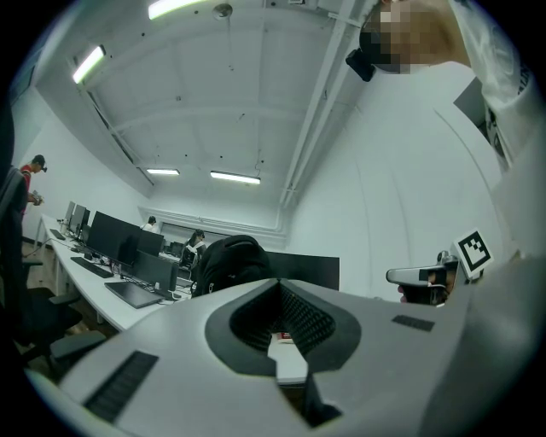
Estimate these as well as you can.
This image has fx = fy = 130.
From the camera's viewpoint, the closer of the backpack seen at <229, 259> and the surface at <381, 157> is the backpack seen at <229, 259>.
The nearer to the camera, of the surface at <260, 261> and the surface at <339, 135>, is the surface at <260, 261>.
Of the surface at <192, 217> and the surface at <196, 130>, the lower depth value goes to the surface at <196, 130>.
Along the camera's viewing axis, the surface at <302, 178> is 3.0 m out.
The distance between the lens and the surface at <292, 247> is 3.2 m.
